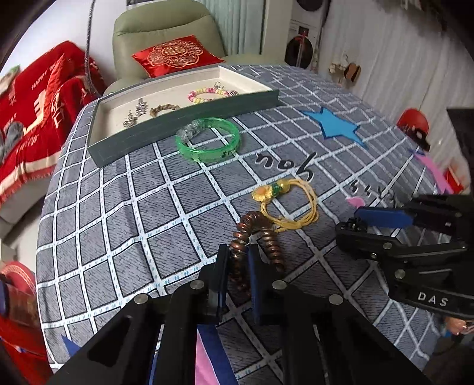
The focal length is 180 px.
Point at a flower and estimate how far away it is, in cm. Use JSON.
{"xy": [262, 194], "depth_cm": 15.9}
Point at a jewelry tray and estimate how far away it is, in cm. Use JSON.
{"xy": [109, 141], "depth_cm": 16.5}
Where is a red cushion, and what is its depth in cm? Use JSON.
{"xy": [180, 54], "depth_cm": 70.3}
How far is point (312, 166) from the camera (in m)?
0.197
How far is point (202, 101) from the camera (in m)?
0.261
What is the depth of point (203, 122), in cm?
21.8
